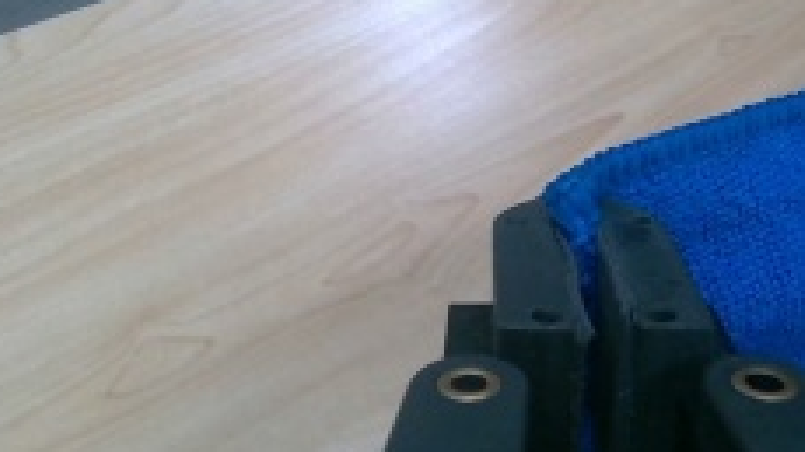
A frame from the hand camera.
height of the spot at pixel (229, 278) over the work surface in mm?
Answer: Its height is 0 millimetres.
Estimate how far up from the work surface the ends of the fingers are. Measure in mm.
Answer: The tips are 111 millimetres up.
